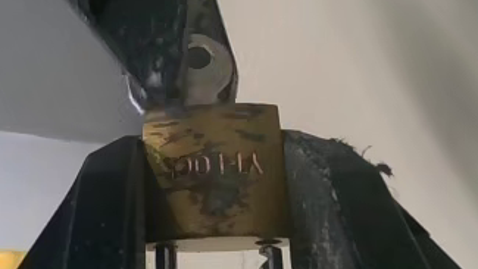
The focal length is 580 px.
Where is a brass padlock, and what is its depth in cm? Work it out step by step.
Location: (215, 156)
Opposite edges: (156, 179), (284, 175)
Apparent size = sqrt((284 - 156)^2 + (179 - 175)^2) = 128 px
Real size ≈ 2.0 cm
Distance from the camera = focal length * real size / apparent size = 580 * 2.0 / 128 = 9.1 cm
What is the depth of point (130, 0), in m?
0.096
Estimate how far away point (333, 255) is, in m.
0.071
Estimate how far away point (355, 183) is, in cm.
7.5
